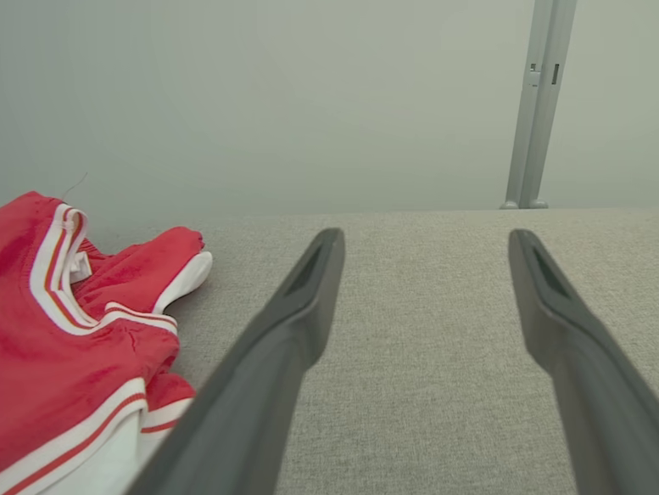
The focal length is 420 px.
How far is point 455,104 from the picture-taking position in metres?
0.692

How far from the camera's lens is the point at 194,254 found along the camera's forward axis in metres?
0.340

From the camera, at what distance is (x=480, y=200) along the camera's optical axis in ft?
2.553

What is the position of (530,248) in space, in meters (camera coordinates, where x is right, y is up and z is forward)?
(0.046, 0.000, 0.089)

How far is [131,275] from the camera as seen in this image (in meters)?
0.342

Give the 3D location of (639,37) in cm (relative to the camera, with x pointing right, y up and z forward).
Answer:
(54.0, 37.1, 61.2)

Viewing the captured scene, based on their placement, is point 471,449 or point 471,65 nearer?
point 471,449

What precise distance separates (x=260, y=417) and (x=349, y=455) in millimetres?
178

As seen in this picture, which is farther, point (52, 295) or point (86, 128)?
point (86, 128)

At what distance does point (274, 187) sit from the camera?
790 millimetres

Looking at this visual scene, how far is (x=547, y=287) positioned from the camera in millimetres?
78

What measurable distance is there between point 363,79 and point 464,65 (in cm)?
17.4

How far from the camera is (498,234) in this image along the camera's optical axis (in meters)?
0.411

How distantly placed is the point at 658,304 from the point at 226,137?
67.5 centimetres

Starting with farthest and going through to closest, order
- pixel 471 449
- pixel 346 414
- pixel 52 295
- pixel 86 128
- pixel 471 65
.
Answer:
pixel 86 128 > pixel 471 65 > pixel 52 295 > pixel 346 414 > pixel 471 449

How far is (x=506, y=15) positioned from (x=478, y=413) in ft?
2.111

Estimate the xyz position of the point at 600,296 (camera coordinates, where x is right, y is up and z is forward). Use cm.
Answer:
(22.1, -4.2, 30.6)

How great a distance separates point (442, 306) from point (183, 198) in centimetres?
62.1

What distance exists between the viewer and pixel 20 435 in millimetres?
202

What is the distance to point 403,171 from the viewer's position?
2.493 ft

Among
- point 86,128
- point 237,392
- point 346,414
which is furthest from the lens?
point 86,128

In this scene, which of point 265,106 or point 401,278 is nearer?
point 401,278

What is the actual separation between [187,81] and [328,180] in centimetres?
27.8
